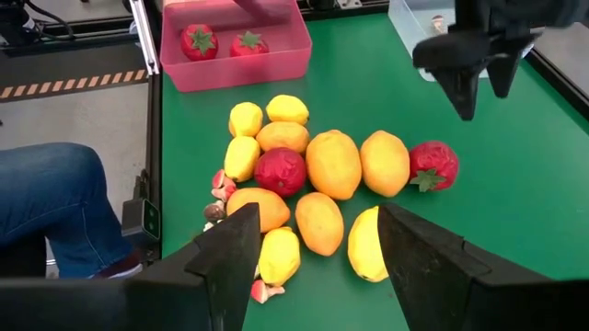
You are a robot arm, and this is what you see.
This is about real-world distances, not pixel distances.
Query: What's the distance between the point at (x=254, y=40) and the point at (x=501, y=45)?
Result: 14.6 inches.
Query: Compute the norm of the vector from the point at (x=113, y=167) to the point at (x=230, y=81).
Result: 49.8 inches.
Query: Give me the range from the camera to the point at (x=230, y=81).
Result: 21.4 inches.
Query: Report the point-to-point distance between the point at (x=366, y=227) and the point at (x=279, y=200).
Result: 4.4 inches.
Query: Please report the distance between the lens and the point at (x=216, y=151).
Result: 18.8 inches.
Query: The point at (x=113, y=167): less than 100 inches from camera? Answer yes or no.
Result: Yes.
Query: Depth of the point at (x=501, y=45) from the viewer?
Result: 13.4 inches.
